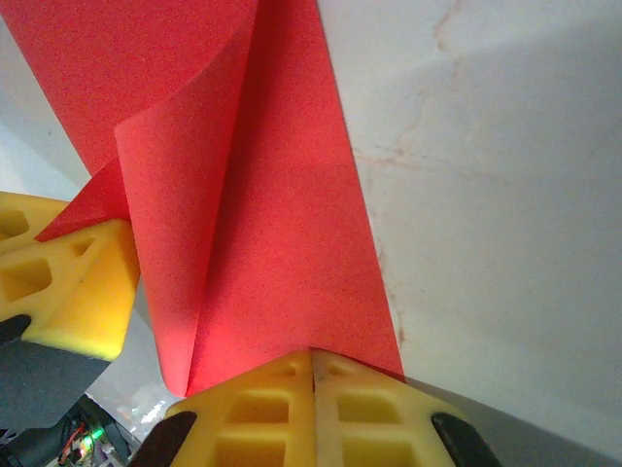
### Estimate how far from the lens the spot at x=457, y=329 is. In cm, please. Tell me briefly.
The distance between the lens and the spot at x=457, y=329 is 6.3 cm.

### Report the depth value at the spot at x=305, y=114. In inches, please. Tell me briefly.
Relative to the camera, the spot at x=305, y=114 sits at a depth of 2.4 in.

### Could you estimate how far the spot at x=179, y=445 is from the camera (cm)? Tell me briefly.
The spot at x=179, y=445 lies at roughly 5.5 cm from the camera.

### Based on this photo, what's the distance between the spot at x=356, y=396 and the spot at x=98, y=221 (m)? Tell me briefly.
A string stretched from the spot at x=356, y=396 to the spot at x=98, y=221 would measure 0.084 m.

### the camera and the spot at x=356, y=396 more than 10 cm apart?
no

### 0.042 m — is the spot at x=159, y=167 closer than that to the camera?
no

